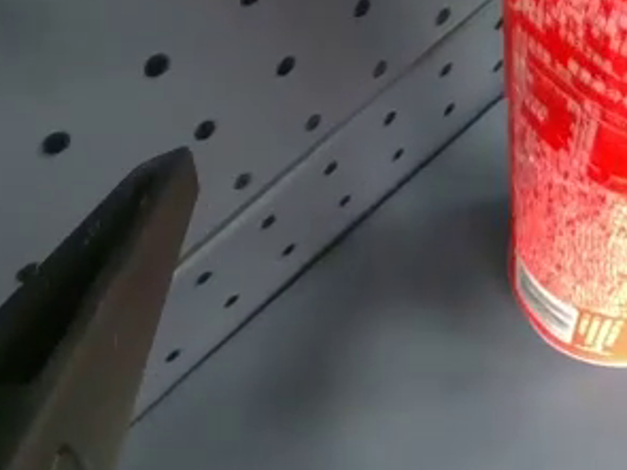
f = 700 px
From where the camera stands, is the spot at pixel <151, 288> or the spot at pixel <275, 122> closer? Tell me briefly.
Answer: That's the spot at pixel <151, 288>.
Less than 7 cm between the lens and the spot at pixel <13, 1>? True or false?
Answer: false
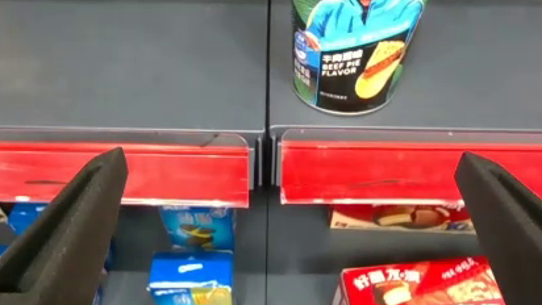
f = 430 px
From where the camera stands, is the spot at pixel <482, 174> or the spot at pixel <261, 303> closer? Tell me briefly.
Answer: That's the spot at pixel <482, 174>.
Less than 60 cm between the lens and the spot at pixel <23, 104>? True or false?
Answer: true
